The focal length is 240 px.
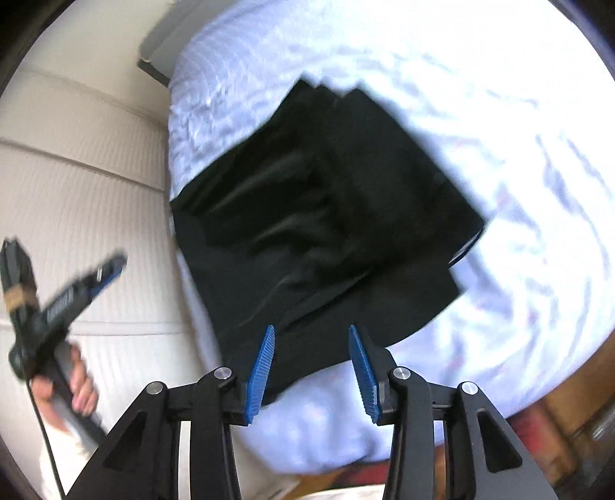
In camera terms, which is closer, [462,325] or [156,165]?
[462,325]

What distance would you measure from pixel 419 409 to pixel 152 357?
41.13 inches

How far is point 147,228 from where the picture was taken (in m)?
1.061

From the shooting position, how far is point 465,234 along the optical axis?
0.525 feet

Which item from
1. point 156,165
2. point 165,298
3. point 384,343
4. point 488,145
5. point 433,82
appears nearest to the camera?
point 384,343

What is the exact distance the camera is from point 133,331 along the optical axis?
2.456ft

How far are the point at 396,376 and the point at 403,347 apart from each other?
216 mm

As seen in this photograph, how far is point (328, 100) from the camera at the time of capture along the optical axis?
0.719ft

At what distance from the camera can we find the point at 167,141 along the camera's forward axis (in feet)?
4.972

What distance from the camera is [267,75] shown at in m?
0.418

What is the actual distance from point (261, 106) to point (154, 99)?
5.707 ft

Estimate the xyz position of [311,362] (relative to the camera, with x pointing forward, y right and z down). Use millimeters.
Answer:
(226, 0, 99)

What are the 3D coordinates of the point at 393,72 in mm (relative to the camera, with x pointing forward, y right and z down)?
(277, 135, -316)

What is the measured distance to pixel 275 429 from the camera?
1.068ft

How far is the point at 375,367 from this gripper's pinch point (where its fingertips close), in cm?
5.8

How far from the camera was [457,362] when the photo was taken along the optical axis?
225mm

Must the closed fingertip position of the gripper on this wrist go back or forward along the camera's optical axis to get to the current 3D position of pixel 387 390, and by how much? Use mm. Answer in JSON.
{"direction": "back", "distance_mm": 63}

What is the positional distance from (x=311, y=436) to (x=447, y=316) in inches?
10.53

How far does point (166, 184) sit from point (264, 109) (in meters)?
1.309

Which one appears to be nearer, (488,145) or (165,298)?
(488,145)

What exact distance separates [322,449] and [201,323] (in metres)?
0.319

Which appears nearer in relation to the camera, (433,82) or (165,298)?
(433,82)

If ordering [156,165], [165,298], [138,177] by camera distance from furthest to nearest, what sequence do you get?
[156,165]
[138,177]
[165,298]

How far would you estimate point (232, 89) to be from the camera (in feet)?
1.583

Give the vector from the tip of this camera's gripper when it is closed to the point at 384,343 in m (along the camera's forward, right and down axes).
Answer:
(0.058, 0.062, 0.030)

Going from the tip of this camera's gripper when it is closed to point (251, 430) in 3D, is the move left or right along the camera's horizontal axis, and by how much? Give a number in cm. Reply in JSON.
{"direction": "left", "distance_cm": 10.9}

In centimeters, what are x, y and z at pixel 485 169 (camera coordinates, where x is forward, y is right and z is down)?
(21.6, 21.4, -11.7)
